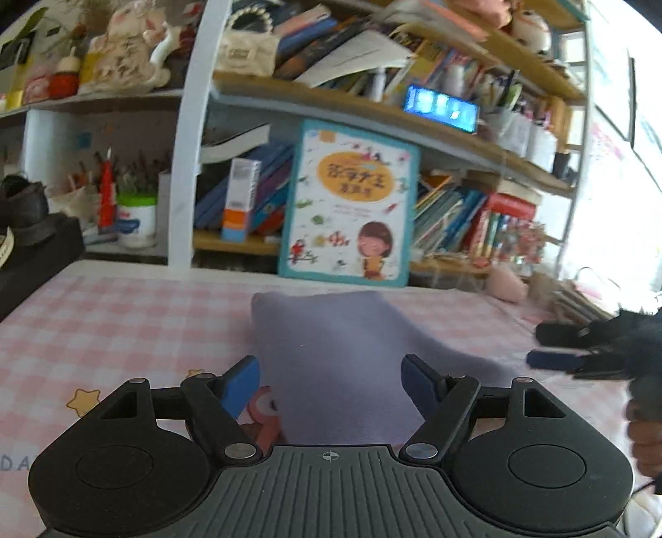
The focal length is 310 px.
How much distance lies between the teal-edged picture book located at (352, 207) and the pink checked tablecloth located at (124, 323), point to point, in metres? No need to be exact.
0.41 metres or so.
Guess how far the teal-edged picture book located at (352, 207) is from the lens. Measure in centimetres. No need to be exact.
Estimated at 53 centimetres.
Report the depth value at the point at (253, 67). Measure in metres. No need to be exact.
About 0.40 metres from the camera.
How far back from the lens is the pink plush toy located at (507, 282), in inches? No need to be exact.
That's 24 inches.
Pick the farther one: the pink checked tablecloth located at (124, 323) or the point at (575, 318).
The point at (575, 318), it's more distant.
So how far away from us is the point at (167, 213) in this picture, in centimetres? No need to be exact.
The camera is 50 centimetres from the point at (167, 213).
